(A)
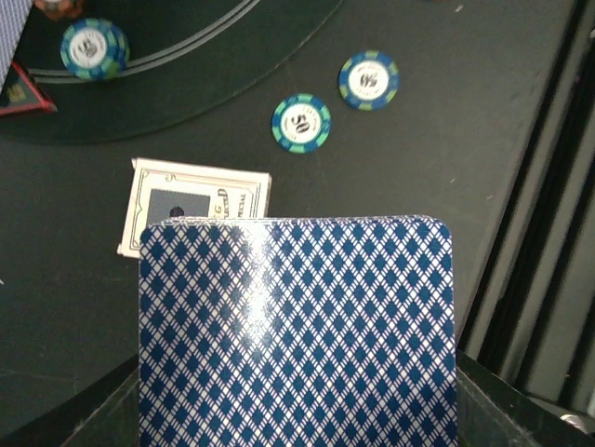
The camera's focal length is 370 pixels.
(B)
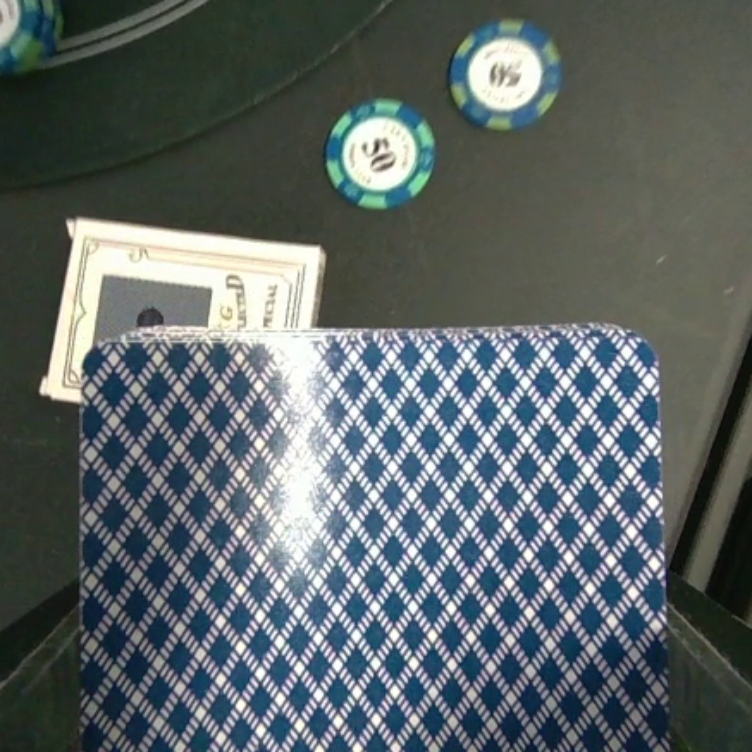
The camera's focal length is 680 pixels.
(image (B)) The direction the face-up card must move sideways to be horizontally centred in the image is right.
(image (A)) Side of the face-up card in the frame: left.
